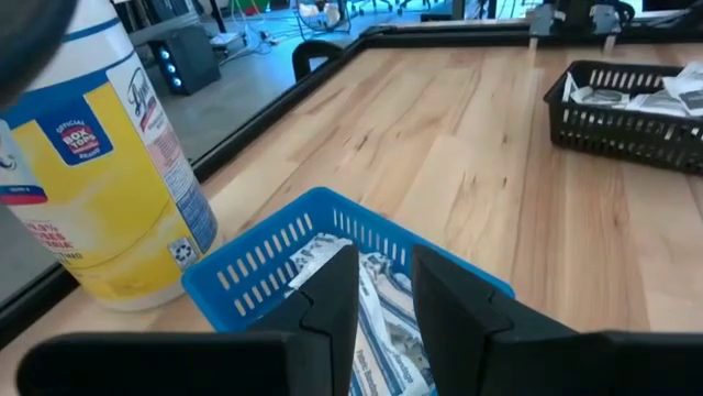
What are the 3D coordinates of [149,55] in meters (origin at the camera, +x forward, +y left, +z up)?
(3.684, 2.133, 1.525)

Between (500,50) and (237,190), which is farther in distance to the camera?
(500,50)

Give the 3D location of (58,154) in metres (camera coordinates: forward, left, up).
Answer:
(0.193, 0.162, 0.026)

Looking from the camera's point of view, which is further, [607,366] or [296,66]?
[296,66]

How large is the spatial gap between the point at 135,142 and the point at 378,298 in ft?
0.57

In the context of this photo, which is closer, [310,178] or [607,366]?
[607,366]

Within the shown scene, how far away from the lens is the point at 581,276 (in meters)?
0.24

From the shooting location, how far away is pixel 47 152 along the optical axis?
191 mm

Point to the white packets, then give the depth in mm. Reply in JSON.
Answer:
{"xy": [378, 314], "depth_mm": 183}

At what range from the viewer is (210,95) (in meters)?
3.44

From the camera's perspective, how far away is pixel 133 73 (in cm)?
21.7

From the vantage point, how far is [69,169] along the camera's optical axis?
0.653ft

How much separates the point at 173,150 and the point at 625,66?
447 millimetres

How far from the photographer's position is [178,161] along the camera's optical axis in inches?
10.10

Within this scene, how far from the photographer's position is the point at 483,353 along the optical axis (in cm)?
6.0

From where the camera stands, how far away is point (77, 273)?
245 millimetres

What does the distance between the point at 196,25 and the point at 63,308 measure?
12.849 feet

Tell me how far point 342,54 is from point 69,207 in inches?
21.69
